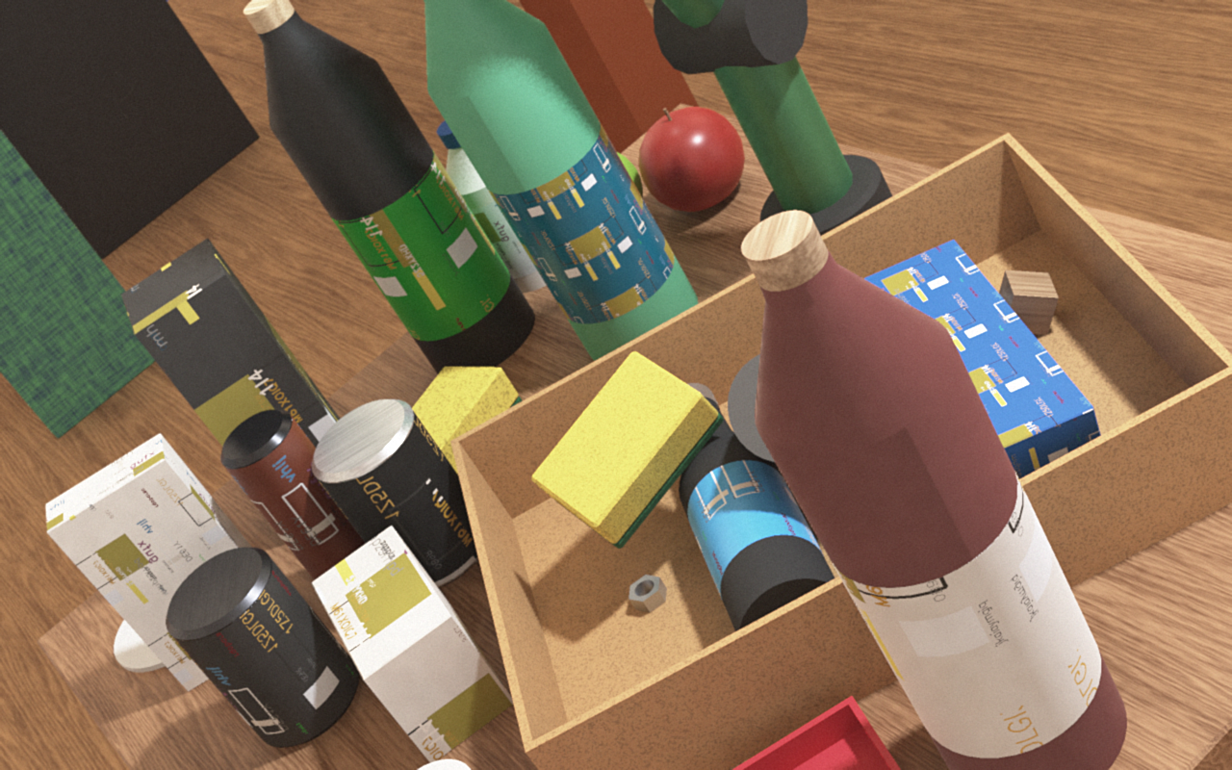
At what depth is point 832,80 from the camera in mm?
3211

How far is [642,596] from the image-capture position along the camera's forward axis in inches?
42.20

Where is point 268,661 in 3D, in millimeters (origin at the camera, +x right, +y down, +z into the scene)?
(-207, 164, 1096)

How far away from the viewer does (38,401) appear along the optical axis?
3.515m

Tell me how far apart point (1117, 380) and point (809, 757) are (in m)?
0.286

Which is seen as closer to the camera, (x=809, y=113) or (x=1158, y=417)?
(x=1158, y=417)

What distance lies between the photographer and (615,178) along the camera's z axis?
1.231 meters

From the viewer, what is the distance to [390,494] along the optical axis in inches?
45.07

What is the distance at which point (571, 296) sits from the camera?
1.264m

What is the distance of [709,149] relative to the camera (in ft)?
4.450

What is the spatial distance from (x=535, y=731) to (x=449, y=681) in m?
0.118

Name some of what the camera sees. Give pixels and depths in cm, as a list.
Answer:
- sponge (628,449): 105.1 cm
- can (289,489): 117.2 cm

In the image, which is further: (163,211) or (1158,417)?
(163,211)

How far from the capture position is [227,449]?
117.6cm

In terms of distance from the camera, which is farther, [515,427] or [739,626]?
[515,427]

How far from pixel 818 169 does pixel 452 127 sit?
0.810 ft

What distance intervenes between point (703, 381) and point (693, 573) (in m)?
0.153

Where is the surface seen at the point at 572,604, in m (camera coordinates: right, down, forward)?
(-0.026, 0.133, 1.113)
